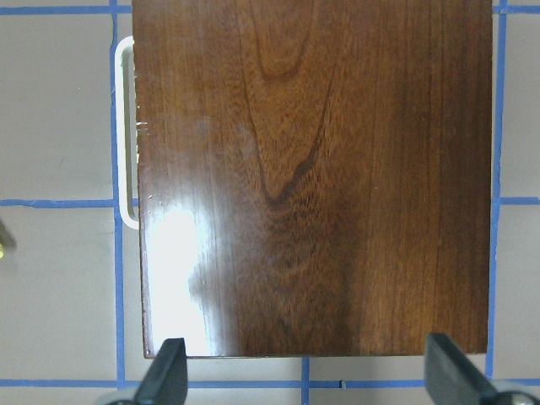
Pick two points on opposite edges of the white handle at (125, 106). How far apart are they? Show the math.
Physical size ≈ 17.2 cm
Opposite edges: (123, 40), (129, 226)
Size in the image = √((129 − 123)² + (226 − 40)²) = 186 px
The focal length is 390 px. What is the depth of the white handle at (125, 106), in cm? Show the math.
Distance = focal length × physical size / size in the image = 390 × 17.2 / 186 = 36.1 cm
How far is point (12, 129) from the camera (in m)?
0.50
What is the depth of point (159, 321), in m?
0.29
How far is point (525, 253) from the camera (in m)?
0.51
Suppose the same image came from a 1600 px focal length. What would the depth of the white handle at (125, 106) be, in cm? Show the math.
Distance = focal length × physical size / size in the image = 1600 × 17.2 / 186 = 148.0 cm
